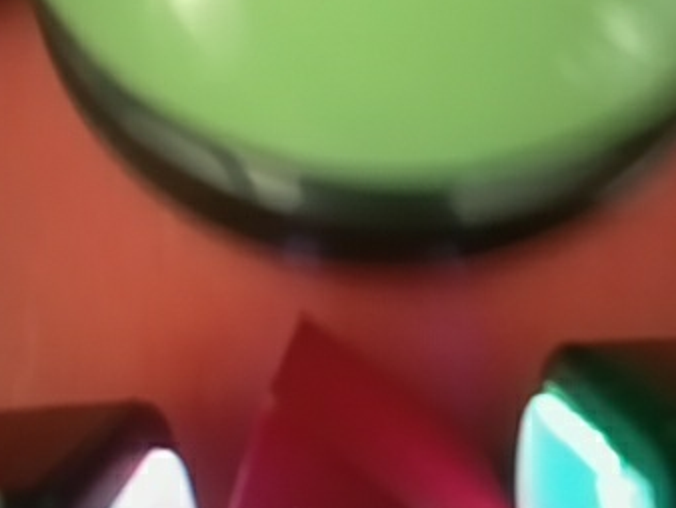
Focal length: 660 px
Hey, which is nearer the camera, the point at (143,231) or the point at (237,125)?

The point at (237,125)

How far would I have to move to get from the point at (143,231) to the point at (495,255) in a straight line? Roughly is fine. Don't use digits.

Two inches

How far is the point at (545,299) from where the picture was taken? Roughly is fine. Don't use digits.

Three inches

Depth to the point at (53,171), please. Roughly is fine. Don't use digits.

Three inches

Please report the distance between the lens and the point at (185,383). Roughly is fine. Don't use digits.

Three inches

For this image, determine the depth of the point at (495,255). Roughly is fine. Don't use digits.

Three inches

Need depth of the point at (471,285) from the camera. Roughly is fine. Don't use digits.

Three inches

